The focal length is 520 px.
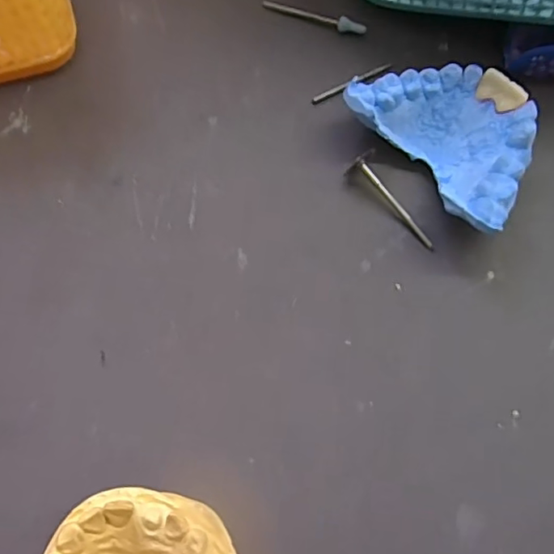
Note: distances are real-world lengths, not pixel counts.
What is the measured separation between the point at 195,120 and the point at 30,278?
3.64 inches

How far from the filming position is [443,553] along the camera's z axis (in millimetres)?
170

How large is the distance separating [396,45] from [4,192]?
7.07 inches

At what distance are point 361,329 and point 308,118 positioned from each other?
0.307 ft

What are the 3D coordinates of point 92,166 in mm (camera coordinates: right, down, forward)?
(-75, -45, 211)

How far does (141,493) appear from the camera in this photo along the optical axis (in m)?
0.158

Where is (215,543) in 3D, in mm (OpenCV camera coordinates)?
(-18, 78, 154)

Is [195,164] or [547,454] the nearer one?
[547,454]

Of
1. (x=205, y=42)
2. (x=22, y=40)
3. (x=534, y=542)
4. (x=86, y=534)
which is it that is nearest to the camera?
(x=86, y=534)

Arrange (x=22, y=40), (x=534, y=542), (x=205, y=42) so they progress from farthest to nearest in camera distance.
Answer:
1. (x=205, y=42)
2. (x=22, y=40)
3. (x=534, y=542)

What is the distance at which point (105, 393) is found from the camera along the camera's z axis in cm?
18.2

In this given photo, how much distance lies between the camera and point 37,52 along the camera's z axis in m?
0.211

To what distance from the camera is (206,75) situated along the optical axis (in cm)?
22.9

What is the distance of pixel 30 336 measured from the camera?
187mm

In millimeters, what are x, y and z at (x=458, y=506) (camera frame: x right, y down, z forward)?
(60, 76, 175)

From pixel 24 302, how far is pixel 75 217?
1.50 inches

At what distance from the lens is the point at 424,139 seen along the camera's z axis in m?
0.216

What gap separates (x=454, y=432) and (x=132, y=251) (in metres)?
0.134

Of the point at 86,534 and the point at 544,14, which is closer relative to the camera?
the point at 86,534

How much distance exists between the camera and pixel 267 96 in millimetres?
227

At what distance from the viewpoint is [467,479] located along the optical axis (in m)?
0.177

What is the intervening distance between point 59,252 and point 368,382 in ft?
0.409
